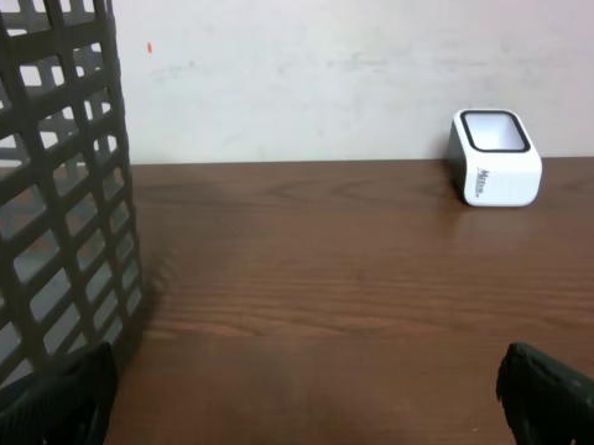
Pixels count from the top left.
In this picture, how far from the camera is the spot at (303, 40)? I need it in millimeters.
527 millimeters
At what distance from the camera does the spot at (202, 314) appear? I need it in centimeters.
33.9 centimeters
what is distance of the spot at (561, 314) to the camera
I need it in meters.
0.329 meters
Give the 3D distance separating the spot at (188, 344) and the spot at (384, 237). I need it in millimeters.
227 millimeters
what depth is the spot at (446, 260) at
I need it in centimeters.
39.6 centimeters
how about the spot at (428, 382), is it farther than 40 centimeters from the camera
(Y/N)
N
